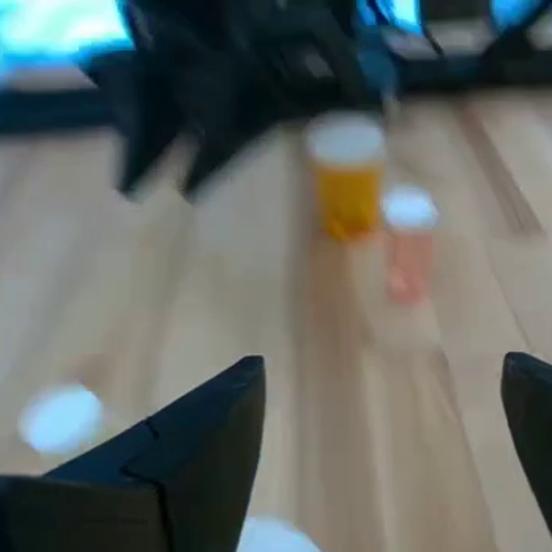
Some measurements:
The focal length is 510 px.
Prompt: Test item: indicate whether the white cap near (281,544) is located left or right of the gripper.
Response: left

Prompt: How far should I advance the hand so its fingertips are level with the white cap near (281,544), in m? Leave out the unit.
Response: 0.014

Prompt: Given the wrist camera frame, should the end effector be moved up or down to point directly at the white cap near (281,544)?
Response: down

